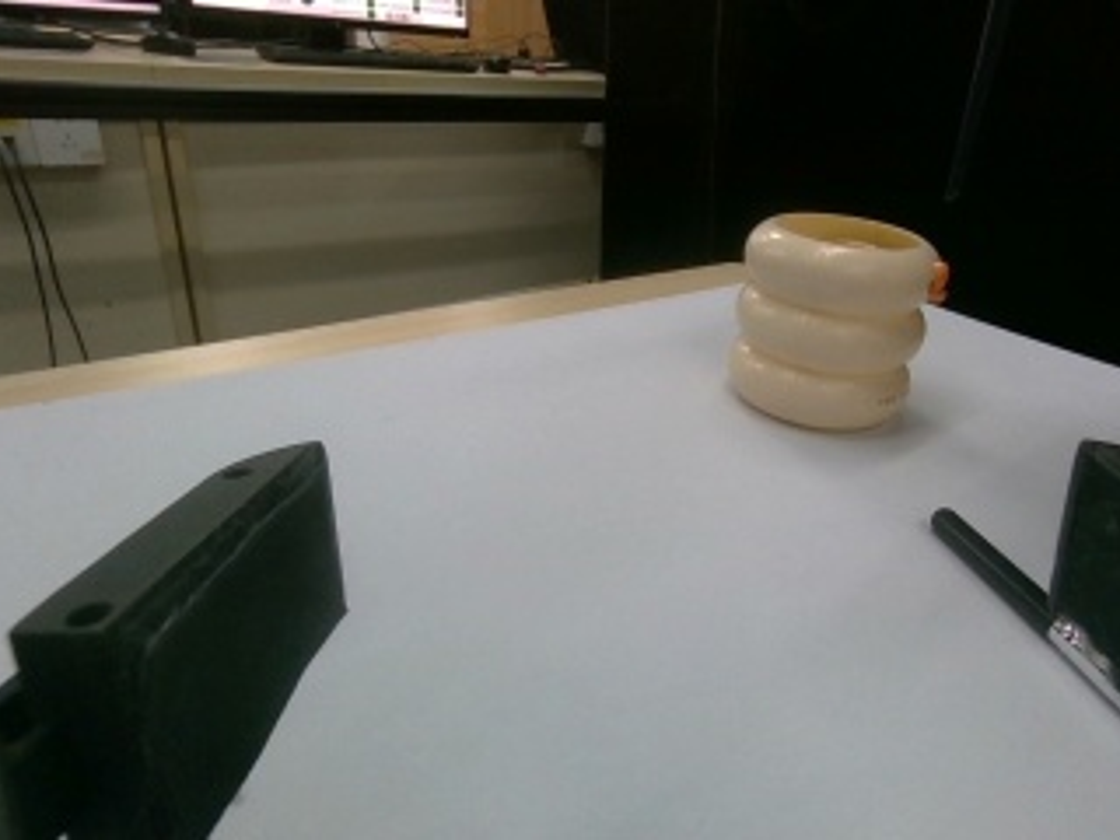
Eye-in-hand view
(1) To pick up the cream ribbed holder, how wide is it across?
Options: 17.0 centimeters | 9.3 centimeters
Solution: 9.3 centimeters
